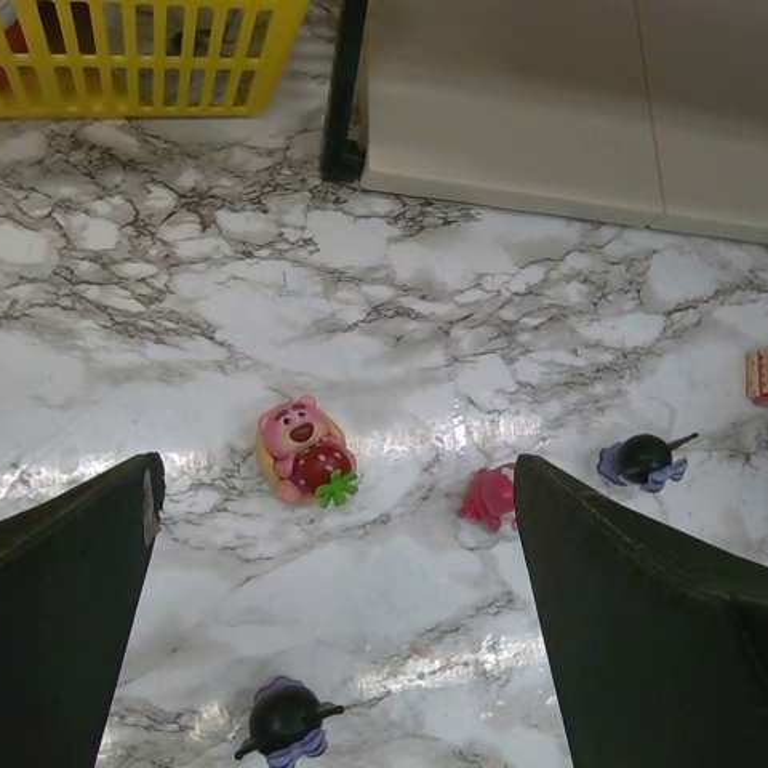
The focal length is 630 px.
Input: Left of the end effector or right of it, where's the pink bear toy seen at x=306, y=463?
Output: left
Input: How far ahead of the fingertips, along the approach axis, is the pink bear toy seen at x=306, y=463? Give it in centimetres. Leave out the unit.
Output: 10.5
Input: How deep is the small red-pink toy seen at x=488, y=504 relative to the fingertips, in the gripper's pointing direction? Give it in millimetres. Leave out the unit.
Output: 104
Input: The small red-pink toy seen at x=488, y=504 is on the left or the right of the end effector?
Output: right
